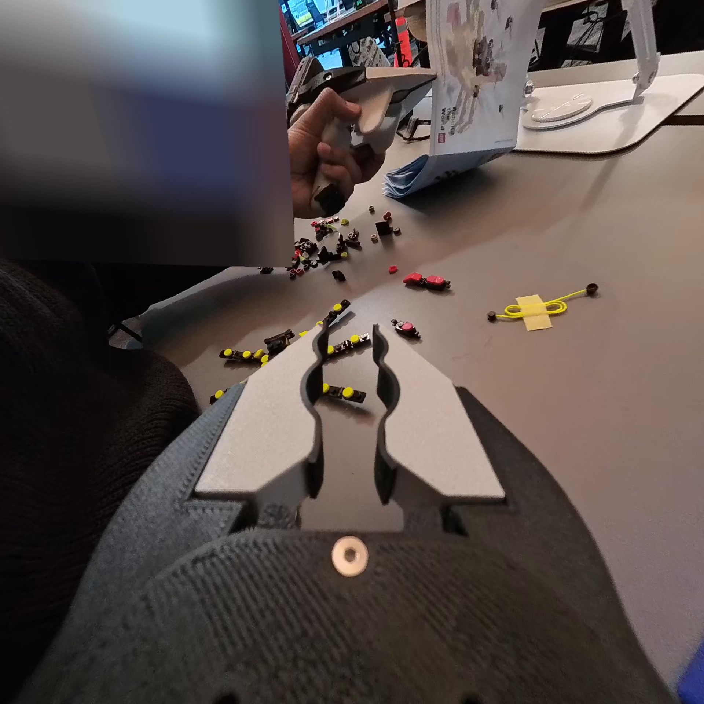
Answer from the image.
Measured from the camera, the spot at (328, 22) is ninety-one inches away.
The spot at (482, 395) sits eight inches from the camera.
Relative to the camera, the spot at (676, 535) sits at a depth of five inches.
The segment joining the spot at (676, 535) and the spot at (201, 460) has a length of eight inches.
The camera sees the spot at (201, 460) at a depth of three inches.
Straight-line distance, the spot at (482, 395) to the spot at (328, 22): one hundred thirty-three inches.
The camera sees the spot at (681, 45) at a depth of fifty inches.
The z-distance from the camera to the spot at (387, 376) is four inches.
